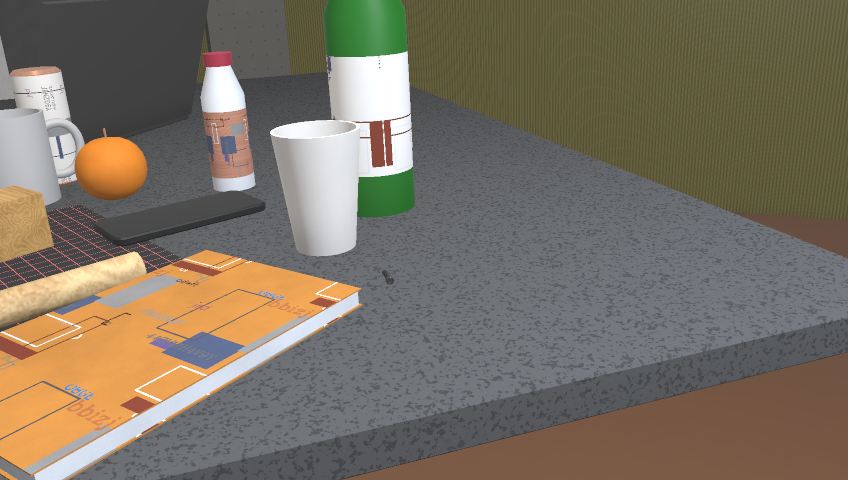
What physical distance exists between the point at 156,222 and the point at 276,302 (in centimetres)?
25.5

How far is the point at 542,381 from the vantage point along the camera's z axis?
0.42 m

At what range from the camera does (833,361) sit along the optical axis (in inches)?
84.88

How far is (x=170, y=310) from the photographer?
49.9cm

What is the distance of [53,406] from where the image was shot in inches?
15.41

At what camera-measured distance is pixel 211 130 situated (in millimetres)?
802

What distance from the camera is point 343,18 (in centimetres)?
65.5

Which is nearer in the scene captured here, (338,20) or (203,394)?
(203,394)

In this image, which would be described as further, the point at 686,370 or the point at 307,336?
the point at 307,336

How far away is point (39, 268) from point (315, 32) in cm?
355.0

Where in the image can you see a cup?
(320, 183)

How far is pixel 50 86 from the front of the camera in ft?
2.75

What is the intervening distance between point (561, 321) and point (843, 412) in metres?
1.78

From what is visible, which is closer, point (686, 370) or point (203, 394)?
point (203, 394)

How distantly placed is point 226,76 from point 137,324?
38.5cm

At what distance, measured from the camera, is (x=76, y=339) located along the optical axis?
0.47 meters

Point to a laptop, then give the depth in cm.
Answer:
(124, 61), 105.9 cm

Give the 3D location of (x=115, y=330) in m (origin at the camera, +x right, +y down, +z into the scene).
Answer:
(-0.196, 0.058, 0.474)

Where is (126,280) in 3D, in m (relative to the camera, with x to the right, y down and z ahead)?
(-0.224, 0.030, 0.561)
